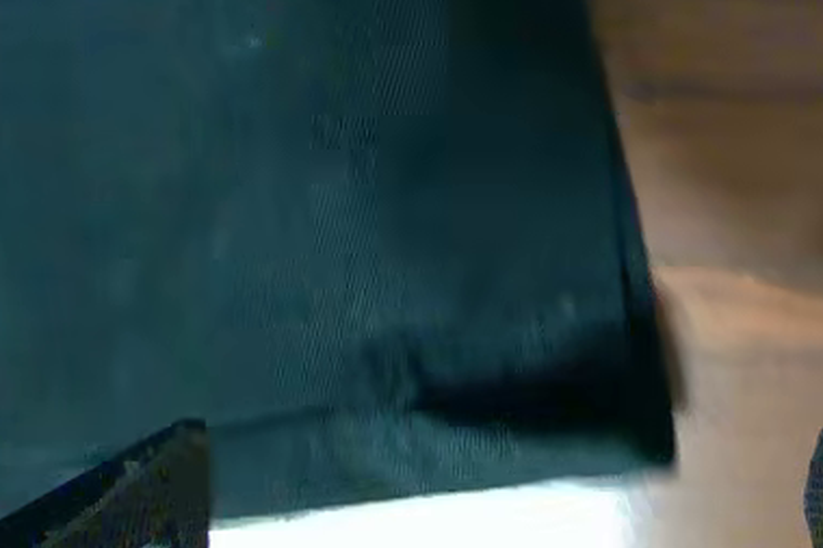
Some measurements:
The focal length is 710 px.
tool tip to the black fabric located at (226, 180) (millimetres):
81
